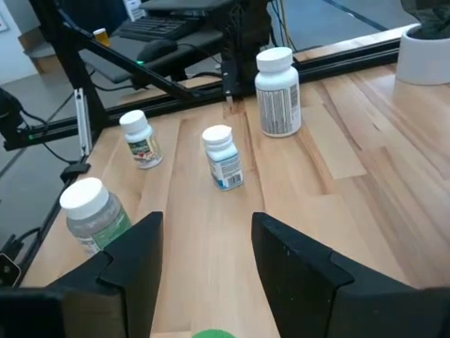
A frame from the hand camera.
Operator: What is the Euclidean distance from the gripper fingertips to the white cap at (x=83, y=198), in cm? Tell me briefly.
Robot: roughly 23.5 centimeters
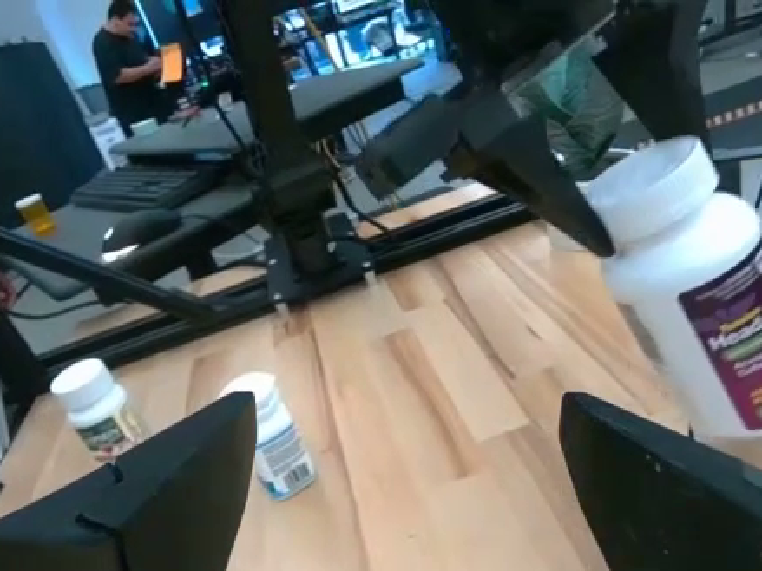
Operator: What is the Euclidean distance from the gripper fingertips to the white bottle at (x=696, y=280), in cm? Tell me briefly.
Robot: roughly 16.5 centimeters
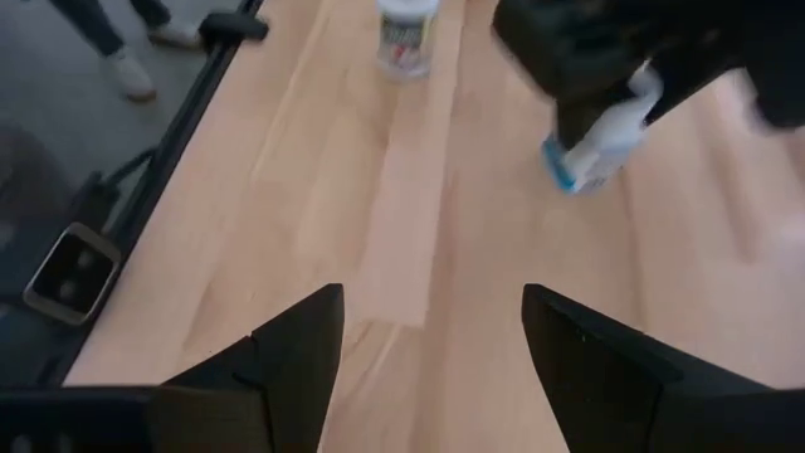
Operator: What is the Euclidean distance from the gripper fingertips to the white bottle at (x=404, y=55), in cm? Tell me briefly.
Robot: roughly 26.9 centimeters
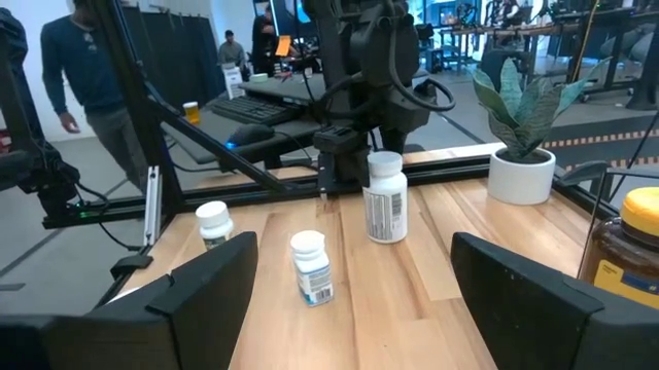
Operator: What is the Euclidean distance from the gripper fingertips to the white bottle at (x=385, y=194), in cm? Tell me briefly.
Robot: roughly 36.6 centimeters
